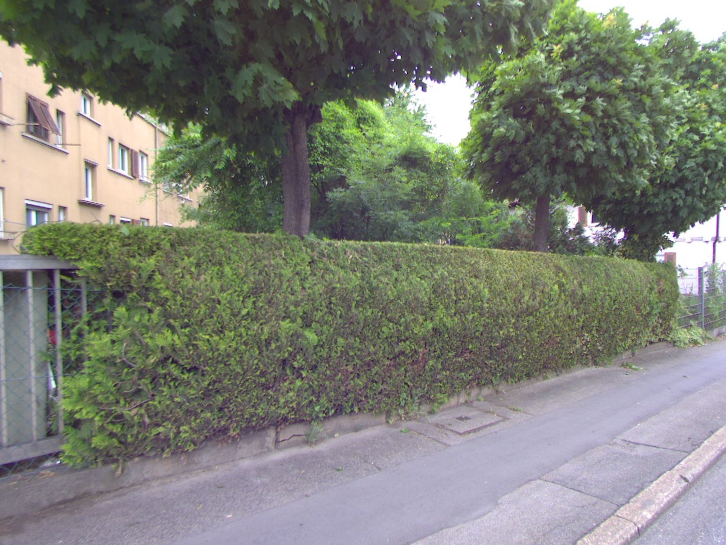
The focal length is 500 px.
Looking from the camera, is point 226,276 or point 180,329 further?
point 226,276

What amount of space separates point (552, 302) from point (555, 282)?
25cm

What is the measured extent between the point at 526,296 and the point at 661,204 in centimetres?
500

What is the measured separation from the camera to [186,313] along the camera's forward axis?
10.3 ft

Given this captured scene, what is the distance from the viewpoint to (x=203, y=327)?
3198 millimetres

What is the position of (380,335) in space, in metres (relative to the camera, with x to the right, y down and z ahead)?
(0.15, 0.52, 4.28)

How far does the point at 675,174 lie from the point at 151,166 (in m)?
11.0

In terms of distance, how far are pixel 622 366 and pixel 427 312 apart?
444 cm

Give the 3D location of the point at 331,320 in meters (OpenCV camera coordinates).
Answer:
(-0.25, 0.36, 3.94)

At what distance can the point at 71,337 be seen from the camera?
294 centimetres

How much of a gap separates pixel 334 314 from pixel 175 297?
49.7 inches

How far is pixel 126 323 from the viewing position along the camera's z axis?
2963mm

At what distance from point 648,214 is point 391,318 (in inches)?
295

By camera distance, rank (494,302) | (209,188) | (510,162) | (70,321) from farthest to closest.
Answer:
(209,188) > (510,162) > (494,302) > (70,321)

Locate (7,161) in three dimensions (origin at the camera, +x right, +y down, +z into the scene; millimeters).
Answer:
(-9556, -2860, 13432)

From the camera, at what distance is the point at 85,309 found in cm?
301

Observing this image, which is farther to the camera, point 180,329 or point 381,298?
point 381,298

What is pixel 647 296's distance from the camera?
342 inches

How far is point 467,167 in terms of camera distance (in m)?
7.80

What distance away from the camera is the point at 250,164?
40.2ft

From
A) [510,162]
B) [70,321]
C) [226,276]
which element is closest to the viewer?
[70,321]

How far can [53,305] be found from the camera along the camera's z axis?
3.40 metres

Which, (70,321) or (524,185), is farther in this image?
(524,185)
